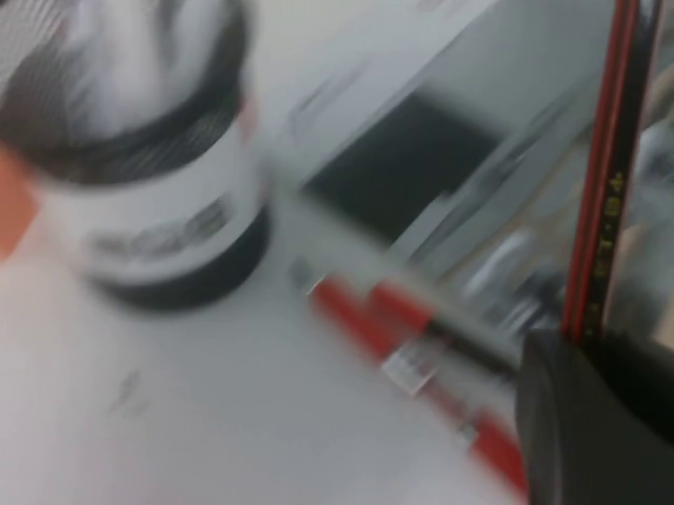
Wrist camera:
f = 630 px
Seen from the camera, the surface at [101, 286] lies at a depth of 26.6 cm.
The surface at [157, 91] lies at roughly 19.9 cm from the camera.
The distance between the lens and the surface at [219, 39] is 21.1 cm.
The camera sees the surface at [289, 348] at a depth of 26.4 cm.
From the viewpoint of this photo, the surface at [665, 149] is 31.3 cm away.
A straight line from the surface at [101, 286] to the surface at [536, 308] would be 18.2 cm long.
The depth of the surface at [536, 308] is 26.9 cm.
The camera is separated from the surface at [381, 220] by 29.8 cm.
